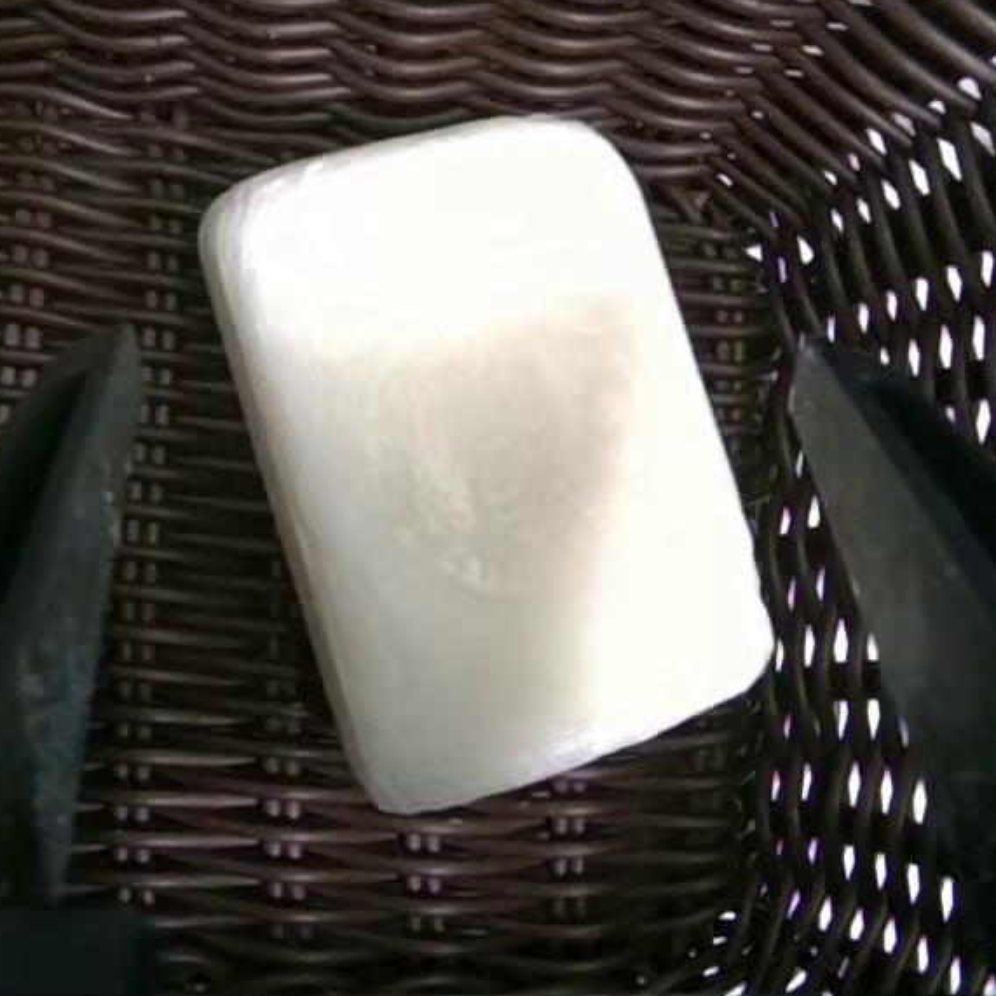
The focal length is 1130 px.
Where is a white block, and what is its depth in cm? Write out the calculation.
Location: (482, 464)
Edges: (395, 138), (584, 764)
Apparent span = √((584 - 395)² + (764 - 138)²) = 654 px
Real span ≈ 9.1 cm
Depth = focal length × real span / apparent span = 1130 × 9.1 / 654 = 15.7 cm
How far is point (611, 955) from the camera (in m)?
0.176
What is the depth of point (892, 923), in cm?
15.6
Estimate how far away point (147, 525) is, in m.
0.174
